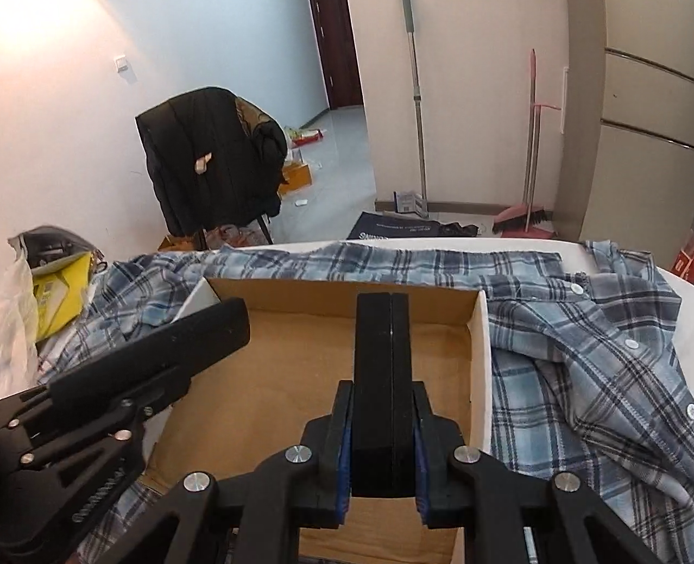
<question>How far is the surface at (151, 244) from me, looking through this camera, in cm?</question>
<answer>177.1 cm.</answer>
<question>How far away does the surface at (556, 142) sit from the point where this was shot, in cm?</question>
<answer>120.8 cm.</answer>
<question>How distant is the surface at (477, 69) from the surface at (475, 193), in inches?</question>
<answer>24.6 in.</answer>
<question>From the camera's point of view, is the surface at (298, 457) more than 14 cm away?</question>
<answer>Nope.</answer>
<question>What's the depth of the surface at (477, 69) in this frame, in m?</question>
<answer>1.138 m.</answer>
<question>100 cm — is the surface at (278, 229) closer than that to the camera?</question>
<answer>Nope.</answer>
